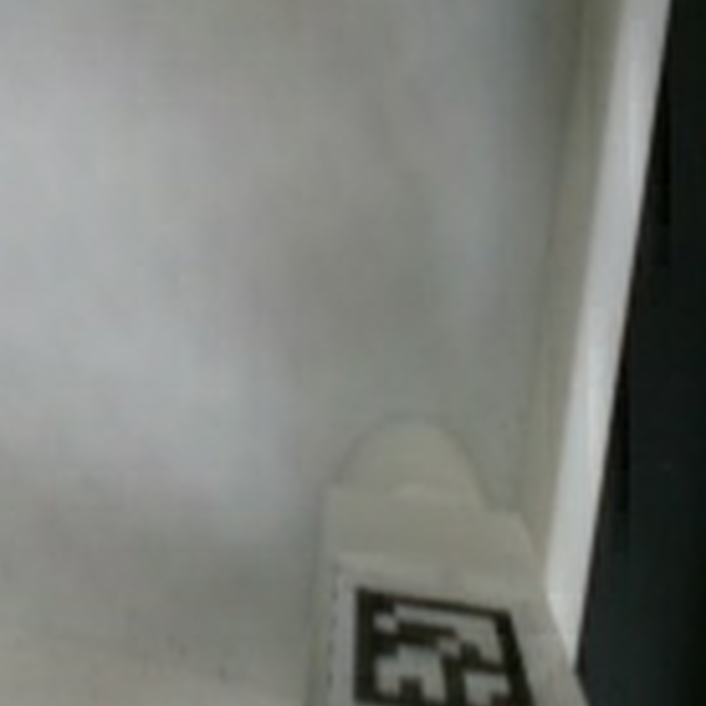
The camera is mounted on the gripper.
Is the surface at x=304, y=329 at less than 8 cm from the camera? No
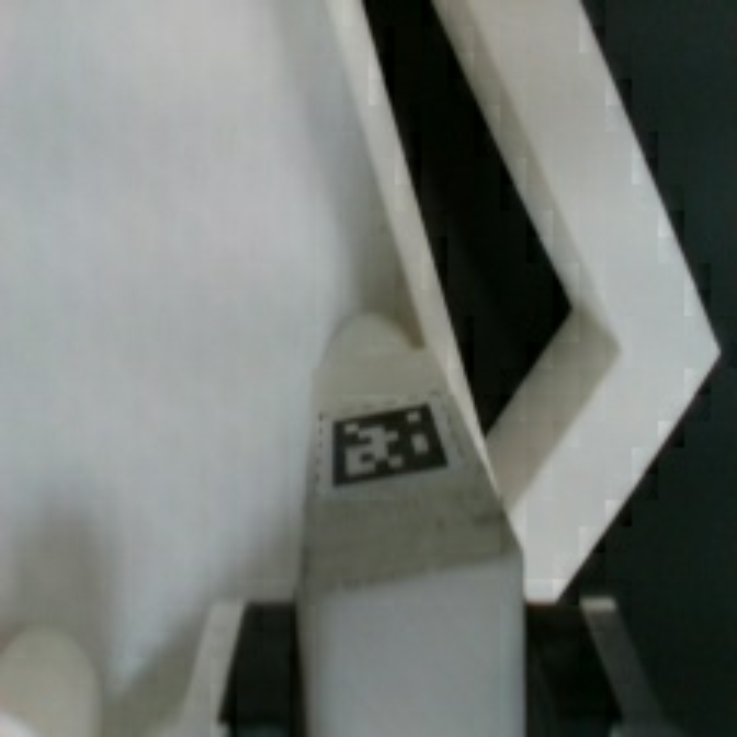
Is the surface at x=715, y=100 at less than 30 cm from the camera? Yes
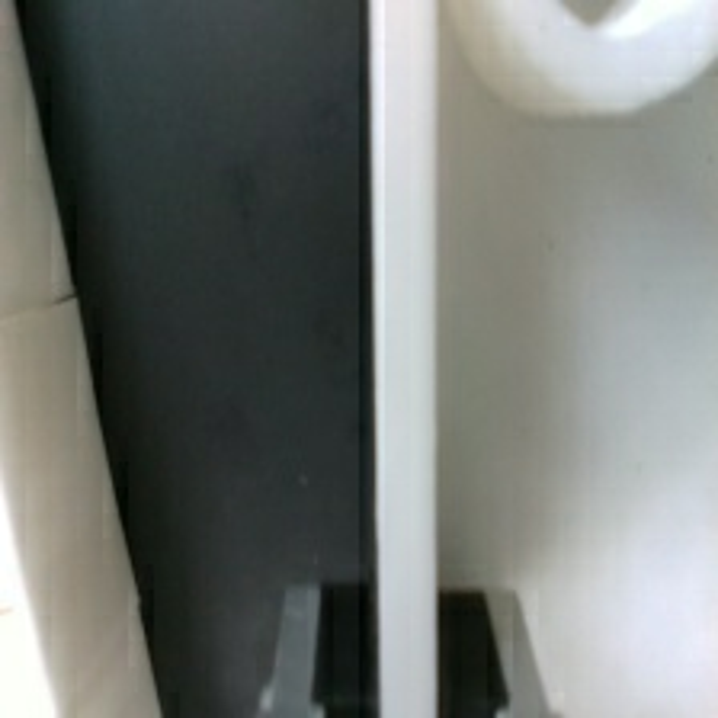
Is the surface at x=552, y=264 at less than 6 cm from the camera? No
